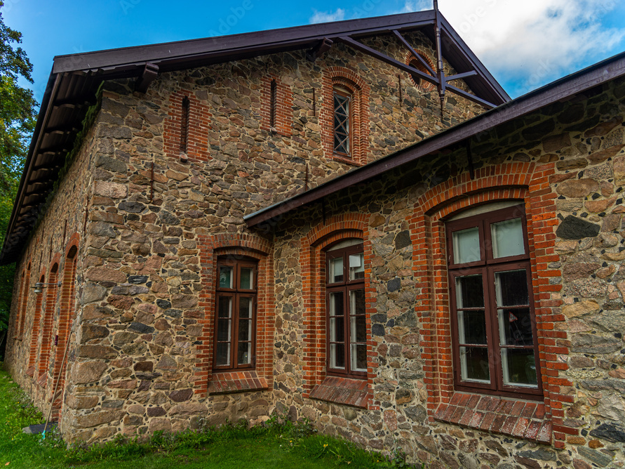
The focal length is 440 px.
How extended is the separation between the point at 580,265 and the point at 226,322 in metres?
5.65

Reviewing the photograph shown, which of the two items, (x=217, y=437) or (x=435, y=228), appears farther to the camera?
(x=217, y=437)

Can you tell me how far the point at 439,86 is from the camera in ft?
32.9

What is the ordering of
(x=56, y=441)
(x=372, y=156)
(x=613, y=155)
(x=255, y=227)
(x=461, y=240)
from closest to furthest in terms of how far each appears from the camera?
(x=613, y=155), (x=461, y=240), (x=56, y=441), (x=255, y=227), (x=372, y=156)

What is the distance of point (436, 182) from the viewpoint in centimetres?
535

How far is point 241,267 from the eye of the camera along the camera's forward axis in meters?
8.11

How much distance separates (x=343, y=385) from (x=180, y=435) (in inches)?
102

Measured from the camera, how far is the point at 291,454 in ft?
20.3

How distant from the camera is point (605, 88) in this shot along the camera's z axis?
3.88 m

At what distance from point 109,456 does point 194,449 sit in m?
1.13

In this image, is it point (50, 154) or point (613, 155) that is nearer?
point (613, 155)

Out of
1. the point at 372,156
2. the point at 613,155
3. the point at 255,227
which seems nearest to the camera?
the point at 613,155

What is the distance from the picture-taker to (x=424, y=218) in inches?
213

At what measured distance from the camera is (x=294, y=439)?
6722mm

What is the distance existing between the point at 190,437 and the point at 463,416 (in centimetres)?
419

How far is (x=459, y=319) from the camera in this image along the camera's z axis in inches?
201

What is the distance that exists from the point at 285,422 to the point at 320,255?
2792mm

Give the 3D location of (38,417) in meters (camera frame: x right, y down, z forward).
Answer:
(-5.08, 3.40, 8.32)

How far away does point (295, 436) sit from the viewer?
678cm

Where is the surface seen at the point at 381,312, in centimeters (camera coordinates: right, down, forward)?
(92, 104, 587)

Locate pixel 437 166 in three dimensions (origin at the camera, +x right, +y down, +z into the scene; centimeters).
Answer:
(153, -83, 540)

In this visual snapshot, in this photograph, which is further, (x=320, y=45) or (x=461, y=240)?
(x=320, y=45)

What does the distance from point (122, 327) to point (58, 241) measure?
371cm
